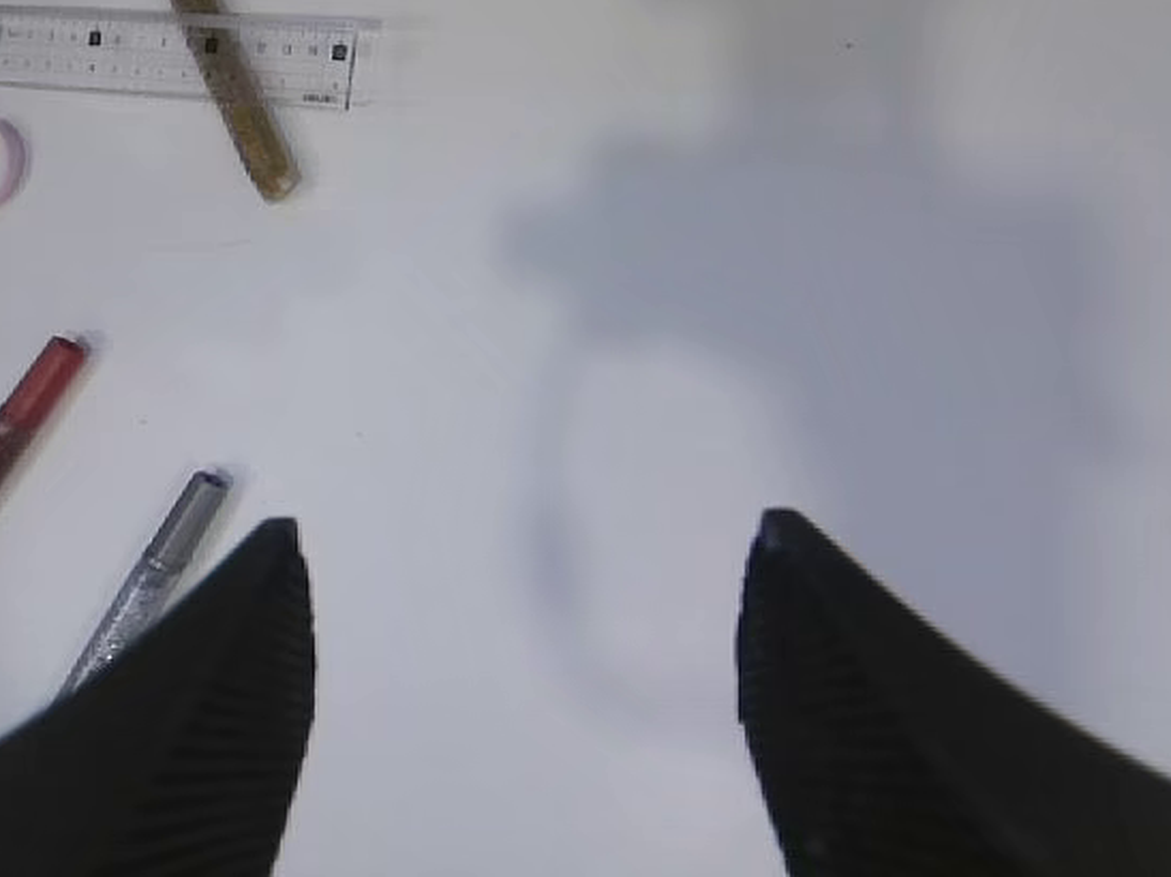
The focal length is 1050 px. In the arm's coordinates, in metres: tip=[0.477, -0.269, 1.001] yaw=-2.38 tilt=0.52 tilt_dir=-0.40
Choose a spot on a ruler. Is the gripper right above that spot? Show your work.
Ruler: pixel (161, 54)
Going straight down, the gripper lands at: (658, 433)
Error right in the picture ≈ -0.174 m
Error up in the picture ≈ 0.132 m
Picture right, in the arm's axes = (cos(yaw), sin(yaw)) = (cos(-2.38), sin(-2.38)) = (-0.724, -0.690)
Picture up, in the arm's axes = (-sin(yaw), cos(yaw)) = (0.690, -0.724)
Move = error right · picture right + error up · picture up = -0.174 · (-0.724, -0.690) + 0.132 · (0.690, -0.724) = (0.217, 0.024) m
New position = tip + move = (0.477, -0.269) + (0.217, 0.024) = (0.694, -0.245) m
Distance to move = √(0.217² + 0.024²) = 0.218 m
Lined up (within 0.02 m)? 0.218 ≥ 0.02, so no
